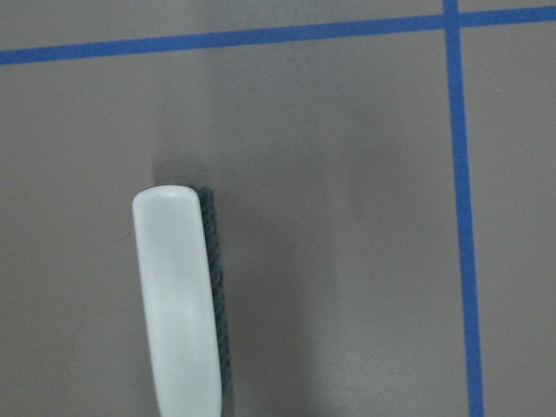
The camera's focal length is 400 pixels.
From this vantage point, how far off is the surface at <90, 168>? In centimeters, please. Approx. 28.0 centimeters.
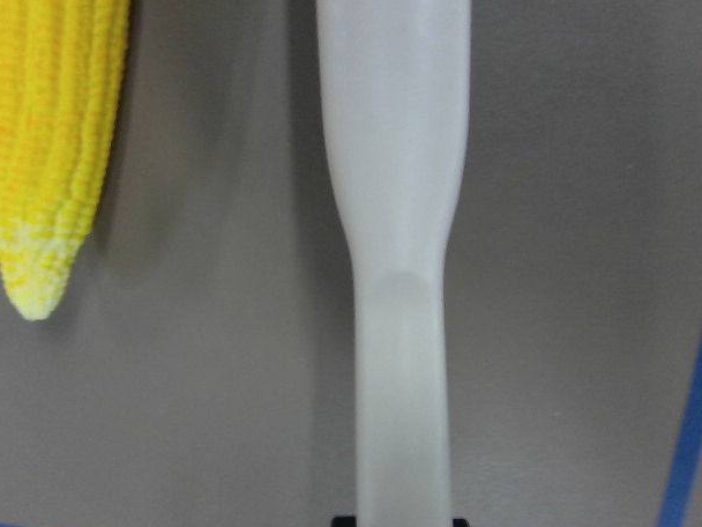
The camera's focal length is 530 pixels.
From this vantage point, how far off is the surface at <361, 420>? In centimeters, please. Approx. 13.8 centimeters.
